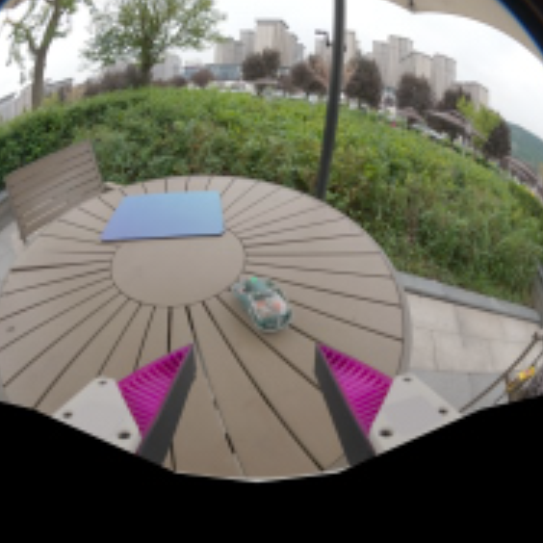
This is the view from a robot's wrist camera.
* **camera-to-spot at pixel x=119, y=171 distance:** 79.7 inches.
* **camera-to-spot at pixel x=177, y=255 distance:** 16.5 inches.
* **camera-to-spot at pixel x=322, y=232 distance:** 20.8 inches.
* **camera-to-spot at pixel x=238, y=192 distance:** 25.6 inches.
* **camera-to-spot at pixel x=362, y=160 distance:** 63.8 inches.
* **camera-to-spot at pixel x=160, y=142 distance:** 78.7 inches.
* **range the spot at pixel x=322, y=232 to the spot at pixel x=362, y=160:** 55.8 inches.
